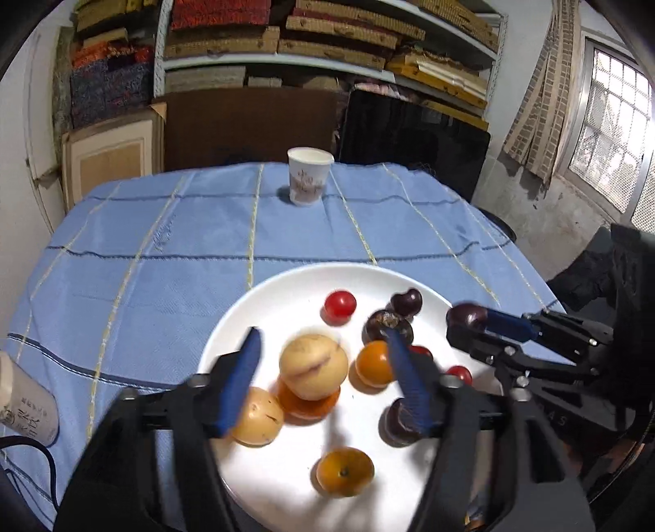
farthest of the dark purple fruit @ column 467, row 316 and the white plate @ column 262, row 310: The white plate.
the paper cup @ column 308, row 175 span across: 6.3 centimeters.
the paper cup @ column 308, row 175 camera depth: 36.6 centimeters.
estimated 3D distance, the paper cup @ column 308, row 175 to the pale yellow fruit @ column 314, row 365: 30.3 centimeters.
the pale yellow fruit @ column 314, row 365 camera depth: 13.8 centimeters.
